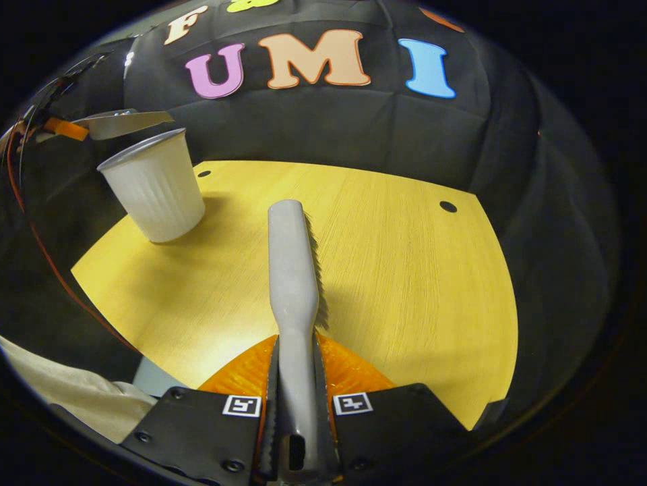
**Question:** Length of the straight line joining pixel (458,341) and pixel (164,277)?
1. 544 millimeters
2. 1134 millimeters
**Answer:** 1

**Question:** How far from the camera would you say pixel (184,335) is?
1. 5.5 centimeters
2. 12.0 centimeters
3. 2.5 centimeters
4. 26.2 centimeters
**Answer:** 4

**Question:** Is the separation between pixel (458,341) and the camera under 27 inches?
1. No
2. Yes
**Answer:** 2

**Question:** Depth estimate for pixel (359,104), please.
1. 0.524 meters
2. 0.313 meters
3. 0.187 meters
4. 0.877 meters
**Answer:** 1

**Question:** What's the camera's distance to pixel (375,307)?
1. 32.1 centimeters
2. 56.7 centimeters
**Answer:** 1

